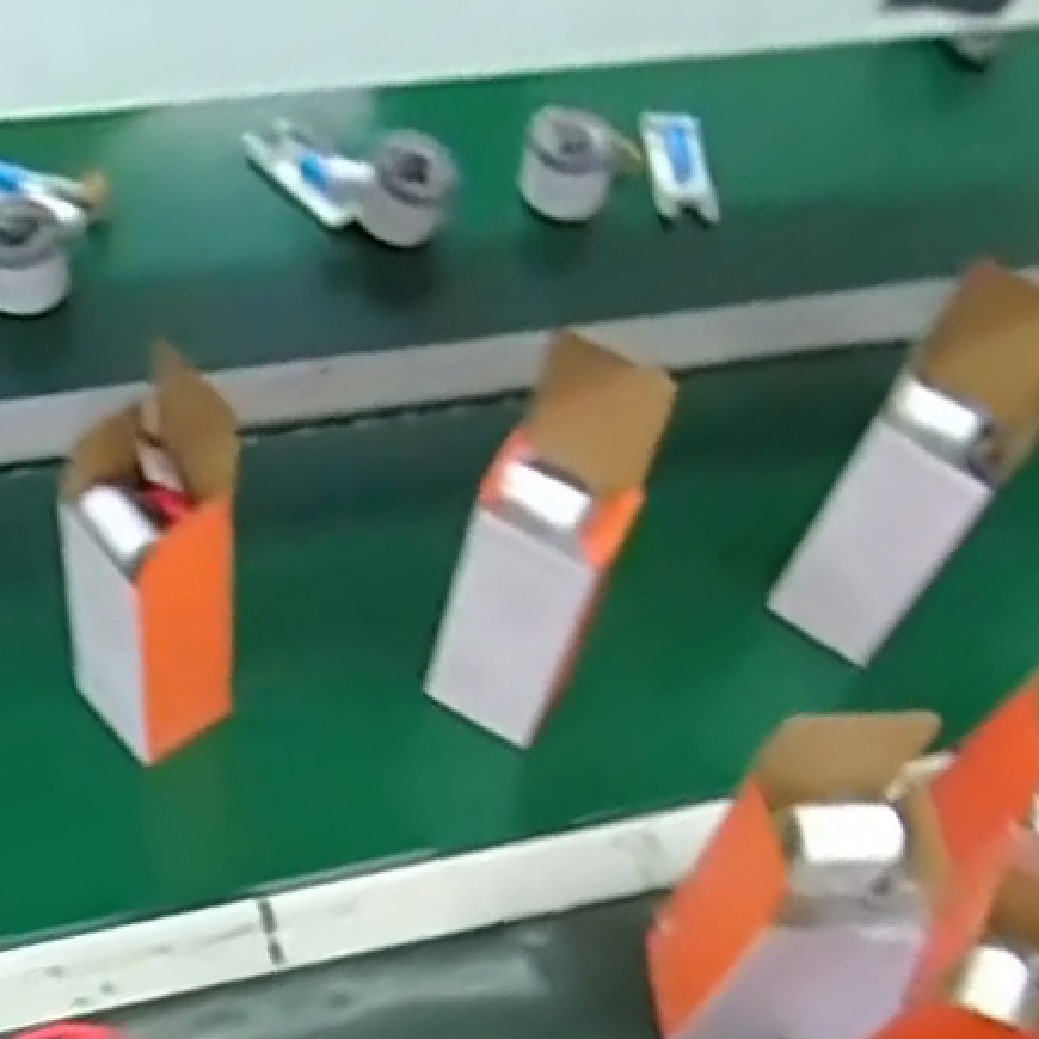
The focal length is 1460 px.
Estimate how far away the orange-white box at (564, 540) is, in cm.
72.3
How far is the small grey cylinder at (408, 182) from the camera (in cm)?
100.7
